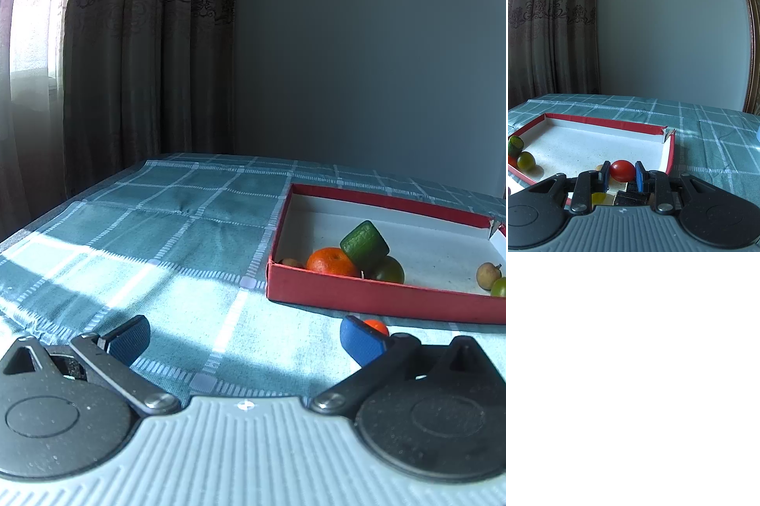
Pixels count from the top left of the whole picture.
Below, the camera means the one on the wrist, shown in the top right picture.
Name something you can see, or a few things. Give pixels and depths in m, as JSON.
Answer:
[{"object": "red cherry tomato", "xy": [622, 171], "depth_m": 0.119}, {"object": "red tray", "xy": [604, 122], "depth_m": 0.315}]

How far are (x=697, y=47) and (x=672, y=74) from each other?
0.290 metres

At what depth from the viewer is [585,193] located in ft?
0.215

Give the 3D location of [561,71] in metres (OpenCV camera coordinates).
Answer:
(-0.519, -0.403, 0.926)

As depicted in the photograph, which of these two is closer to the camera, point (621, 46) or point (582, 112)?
point (582, 112)

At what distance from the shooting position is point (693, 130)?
352mm

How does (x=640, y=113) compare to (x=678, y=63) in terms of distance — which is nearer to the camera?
(x=640, y=113)

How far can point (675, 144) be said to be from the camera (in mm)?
295

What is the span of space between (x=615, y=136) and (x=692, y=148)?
0.164m

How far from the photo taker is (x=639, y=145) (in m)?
0.286

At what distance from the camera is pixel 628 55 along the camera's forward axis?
1.113m

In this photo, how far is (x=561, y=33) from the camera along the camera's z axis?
0.808m

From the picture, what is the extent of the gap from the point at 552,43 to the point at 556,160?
975 mm

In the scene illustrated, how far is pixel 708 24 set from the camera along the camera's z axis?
72.1 cm

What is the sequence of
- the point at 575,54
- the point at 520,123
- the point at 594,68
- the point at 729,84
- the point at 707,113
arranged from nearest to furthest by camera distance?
the point at 520,123 → the point at 707,113 → the point at 729,84 → the point at 575,54 → the point at 594,68

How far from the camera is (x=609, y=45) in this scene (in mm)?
1145

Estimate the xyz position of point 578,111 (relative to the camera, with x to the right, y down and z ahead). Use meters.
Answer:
(-0.177, -0.047, 0.447)

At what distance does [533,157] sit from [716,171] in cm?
32.0
